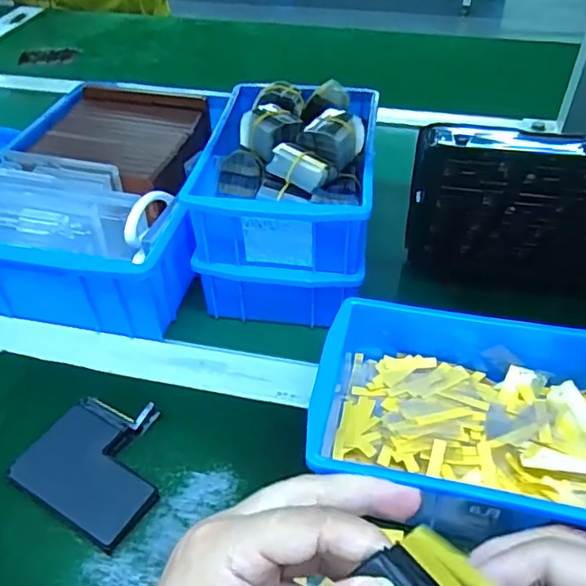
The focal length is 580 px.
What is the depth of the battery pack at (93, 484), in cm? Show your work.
Edge pixels: (154, 403), (55, 513)
Physical size ≈ 9.5 cm
Size in the image = √((154 - 55)² + (513 - 403)²) = 148 px
Distance from the camera = focal length · physical size / size in the image = 580 · 9.5 / 148 = 37.2 cm
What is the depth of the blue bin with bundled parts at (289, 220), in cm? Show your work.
Edge pixels: (179, 194), (372, 194)
Physical size ≈ 15.7 cm
Size in the image = 372 - 179 = 193 px
Distance from the camera = focal length · physical size / size in the image = 580 · 15.7 / 193 = 47.2 cm
